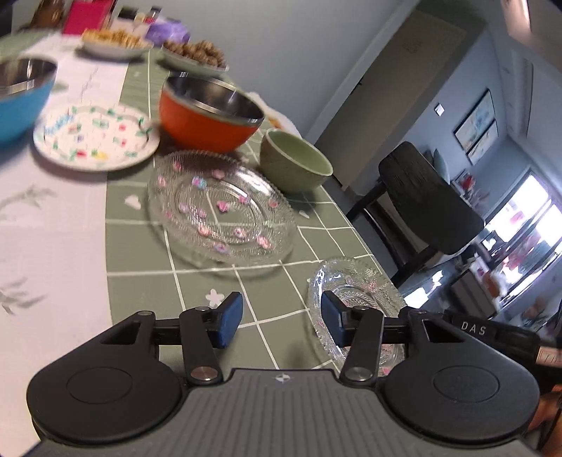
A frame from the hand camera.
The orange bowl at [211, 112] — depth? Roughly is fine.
229 mm
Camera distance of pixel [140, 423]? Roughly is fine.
37 mm
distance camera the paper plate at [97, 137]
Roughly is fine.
211 mm
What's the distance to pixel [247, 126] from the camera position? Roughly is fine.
262 mm
